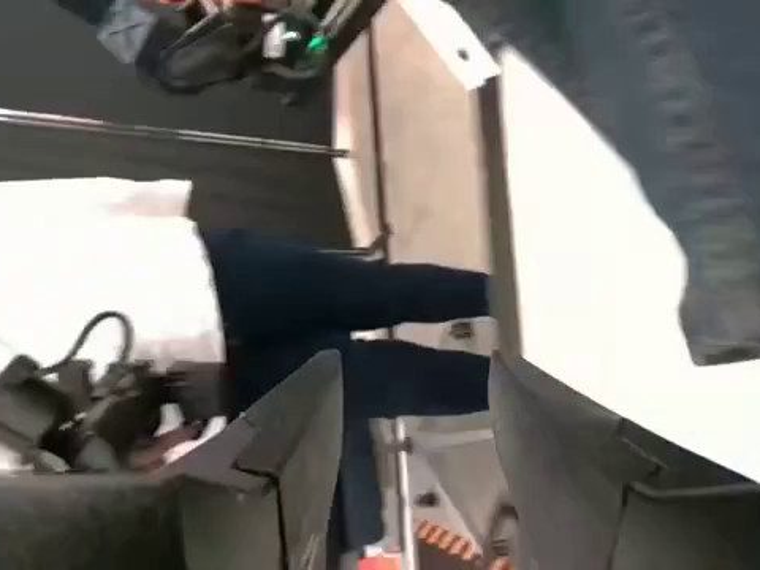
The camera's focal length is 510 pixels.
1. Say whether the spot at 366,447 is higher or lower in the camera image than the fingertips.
lower
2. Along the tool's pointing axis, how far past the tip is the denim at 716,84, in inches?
2.4
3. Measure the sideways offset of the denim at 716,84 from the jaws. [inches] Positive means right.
3.5
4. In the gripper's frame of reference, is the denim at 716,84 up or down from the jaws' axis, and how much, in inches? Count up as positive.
2.3
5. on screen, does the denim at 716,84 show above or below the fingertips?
above
